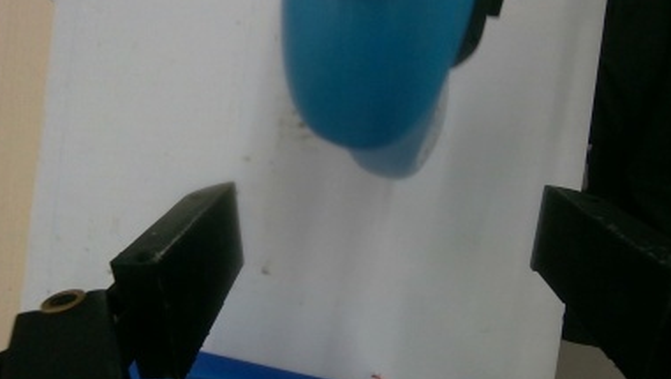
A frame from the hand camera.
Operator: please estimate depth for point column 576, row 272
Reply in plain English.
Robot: The distance between the lens and point column 576, row 272 is 8.4 cm.
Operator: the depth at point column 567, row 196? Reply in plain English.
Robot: The camera's distance to point column 567, row 196 comes out to 8.8 cm.
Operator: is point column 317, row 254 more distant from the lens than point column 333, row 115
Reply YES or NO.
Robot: YES
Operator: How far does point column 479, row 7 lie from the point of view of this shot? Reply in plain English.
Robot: Seen from the camera, point column 479, row 7 lies at a depth of 12.1 cm.
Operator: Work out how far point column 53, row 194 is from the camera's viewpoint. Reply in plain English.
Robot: Looking through the camera, point column 53, row 194 is about 38.2 cm away.
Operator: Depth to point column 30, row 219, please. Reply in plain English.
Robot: Along the camera's viewing axis, point column 30, row 219 is 38.6 cm out.
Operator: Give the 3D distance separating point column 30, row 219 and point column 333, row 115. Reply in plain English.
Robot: The direct distance between point column 30, row 219 and point column 333, row 115 works out to 41.4 cm.
